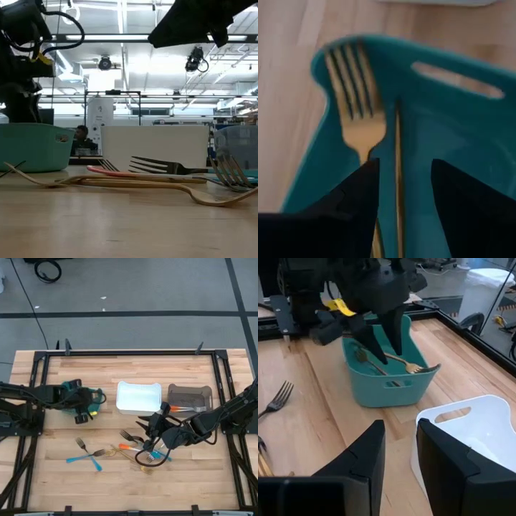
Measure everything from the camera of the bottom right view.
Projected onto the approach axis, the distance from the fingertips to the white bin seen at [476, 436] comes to 21cm.
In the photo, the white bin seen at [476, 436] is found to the right of the gripper.
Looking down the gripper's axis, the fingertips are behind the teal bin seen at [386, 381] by 22cm.
